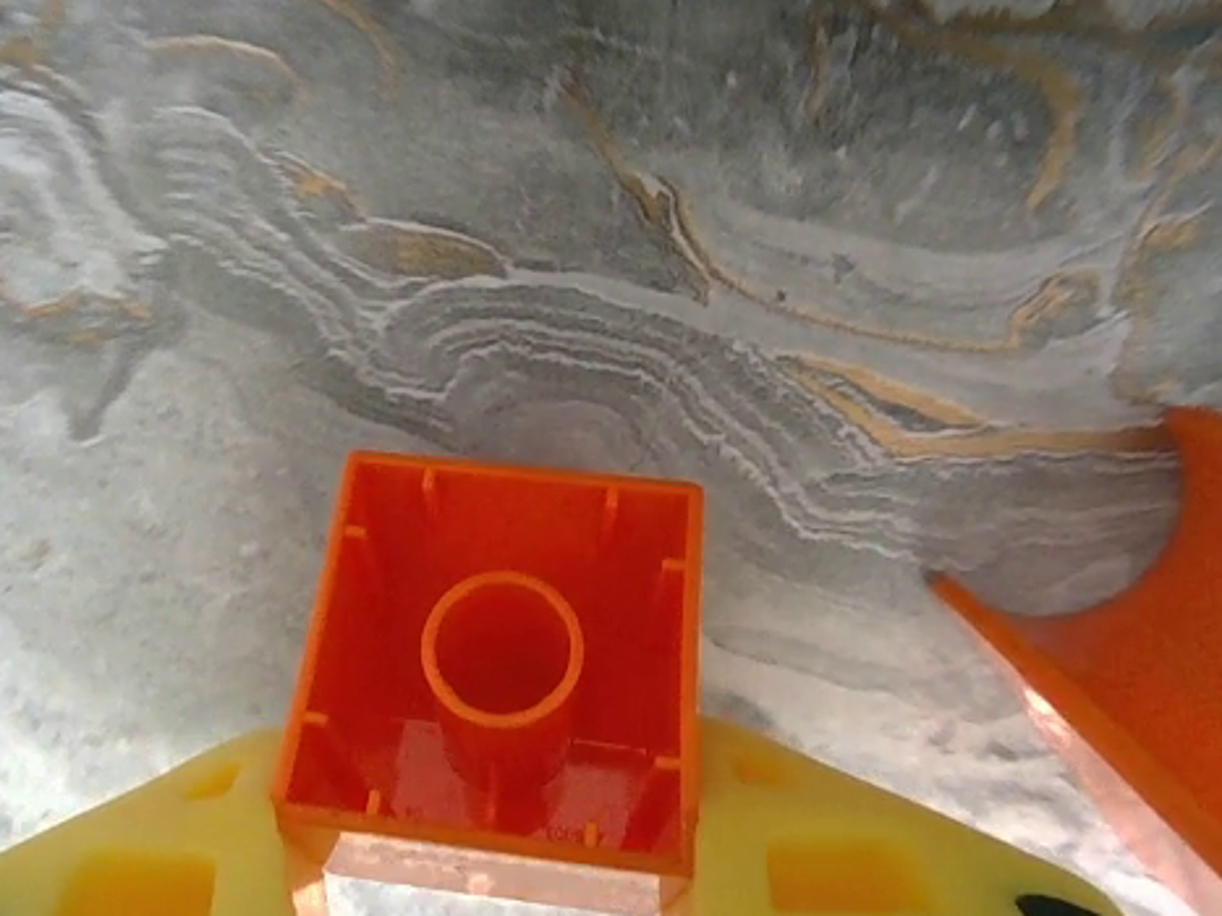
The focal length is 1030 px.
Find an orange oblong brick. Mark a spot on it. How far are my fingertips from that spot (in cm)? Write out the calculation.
Where the fingertips would meet: at (489, 791), depth ≈ 9.3 cm
Orange oblong brick: at (493, 736), depth ≈ 7.8 cm
Forward = object depth - fingertip depth = 7.8 - 9.3 = -1.5 cm
Right of the fingertips ≈ 0.0 cm
Down from the fingertips ≈ -1.0 cm
Distance = √(forward² + right² + down²) = √((-1.5)² + 0.0² + (-1.0)²) = 1.8 cm
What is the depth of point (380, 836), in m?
0.07
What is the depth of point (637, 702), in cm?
8.9
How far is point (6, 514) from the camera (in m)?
0.11
